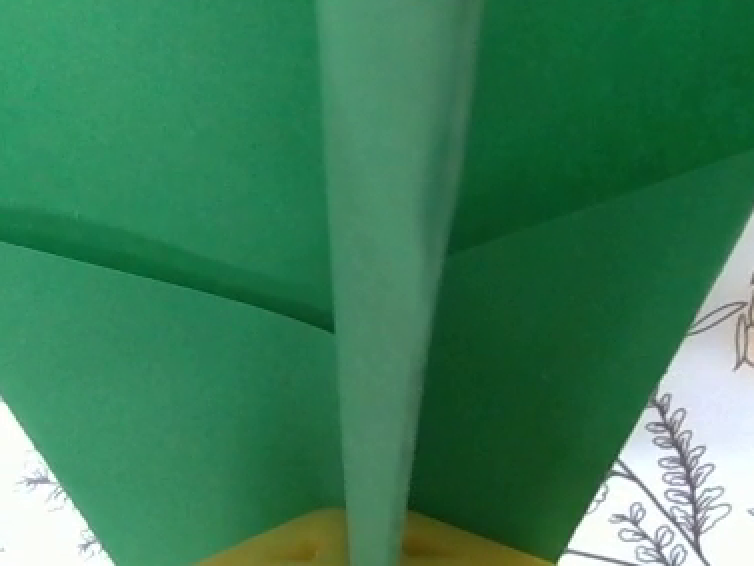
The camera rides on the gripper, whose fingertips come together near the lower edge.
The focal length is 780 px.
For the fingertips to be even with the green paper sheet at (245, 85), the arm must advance 9 mm.
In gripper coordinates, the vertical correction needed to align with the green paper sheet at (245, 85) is 53 mm up.
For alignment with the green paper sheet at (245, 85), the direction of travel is left.
